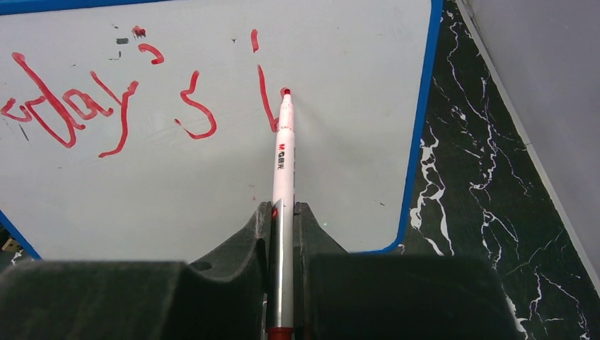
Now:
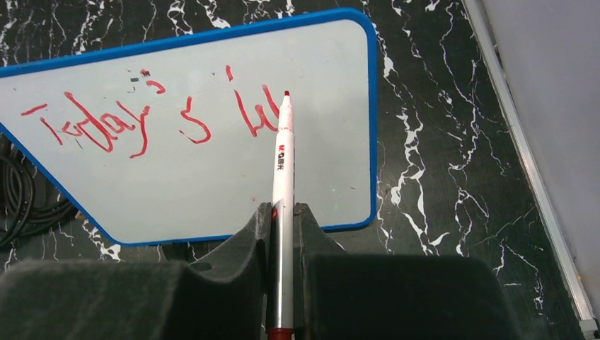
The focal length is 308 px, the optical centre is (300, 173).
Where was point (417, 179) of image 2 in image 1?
[438, 199]
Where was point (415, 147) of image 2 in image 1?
[432, 165]
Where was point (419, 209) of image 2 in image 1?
[443, 233]
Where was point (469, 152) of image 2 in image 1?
[489, 171]
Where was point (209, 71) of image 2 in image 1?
[228, 37]
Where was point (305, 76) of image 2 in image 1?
[350, 52]
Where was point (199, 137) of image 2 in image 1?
[201, 129]
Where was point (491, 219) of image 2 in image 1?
[521, 244]
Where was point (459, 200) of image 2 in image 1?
[485, 222]
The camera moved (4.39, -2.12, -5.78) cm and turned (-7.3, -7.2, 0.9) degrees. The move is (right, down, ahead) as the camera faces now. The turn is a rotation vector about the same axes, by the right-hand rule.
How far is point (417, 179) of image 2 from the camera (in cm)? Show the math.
Same point in image 1: (438, 199)
Lens distortion: small
With the camera's turn undone = (438, 199) rotated by (7.3, 7.2, -0.9) degrees = (487, 157)
Parallax in x = 487 - 417 = 70 px
Pixels from centre = 487 - 300 = 187 px
Depth = (focal length · move right - pixels from centre · move ahead) / parallax = (308 · 4.39 - 187 · (-5.78)) / 70 = (1352.12 - (-1080.86)) / 70 = 2432.98 / 70 = 34.8 cm
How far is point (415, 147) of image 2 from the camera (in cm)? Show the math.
Same point in image 1: (432, 165)
Lens distortion: small
With the camera's turn undone = (432, 165) rotated by (7.3, 7.2, -0.9) degrees = (482, 121)
Parallax in x = 482 - 415 = 67 px
Pixels from centre = 482 - 300 = 182 px
Depth = (focal length · move right - pixels from centre · move ahead) / parallax = (308 · 4.39 - 182 · (-5.78)) / 67 = (1352.12 - (-1051.96)) / 67 = 2404.08 / 67 = 35.9 cm
